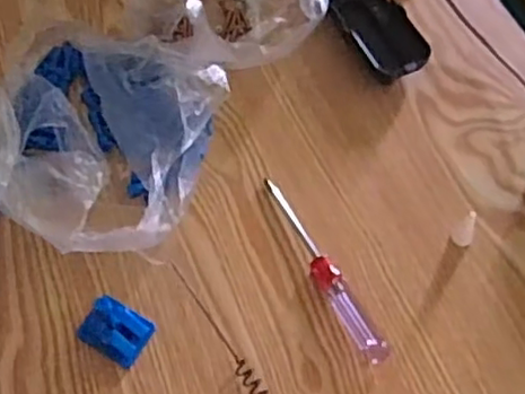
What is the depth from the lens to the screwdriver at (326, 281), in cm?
51.2
